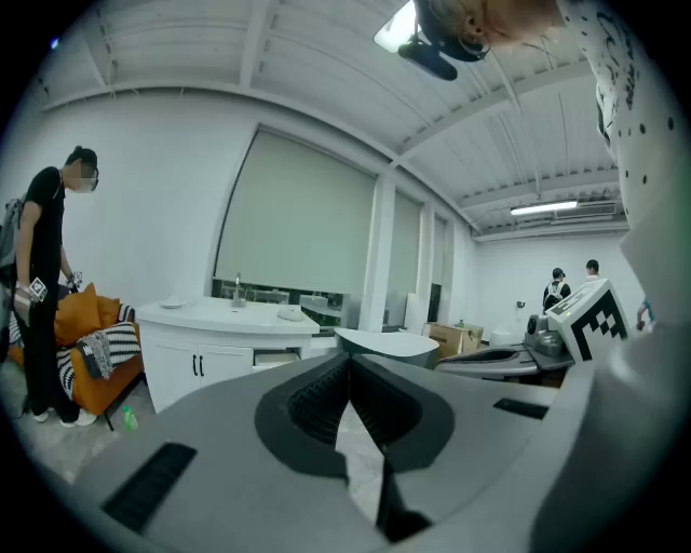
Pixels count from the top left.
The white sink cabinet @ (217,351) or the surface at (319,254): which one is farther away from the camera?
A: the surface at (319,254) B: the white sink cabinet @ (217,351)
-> A
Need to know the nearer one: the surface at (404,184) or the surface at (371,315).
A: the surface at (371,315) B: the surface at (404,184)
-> A
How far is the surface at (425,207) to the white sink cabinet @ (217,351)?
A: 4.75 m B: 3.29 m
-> B
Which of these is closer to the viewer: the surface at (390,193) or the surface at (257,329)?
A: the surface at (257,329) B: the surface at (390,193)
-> A
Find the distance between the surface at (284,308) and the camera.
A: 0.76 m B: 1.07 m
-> B
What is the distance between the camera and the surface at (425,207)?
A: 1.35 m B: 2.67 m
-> B
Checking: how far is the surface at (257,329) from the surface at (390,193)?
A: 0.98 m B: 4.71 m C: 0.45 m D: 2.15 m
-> D
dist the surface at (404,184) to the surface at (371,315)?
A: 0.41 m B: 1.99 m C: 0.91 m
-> B
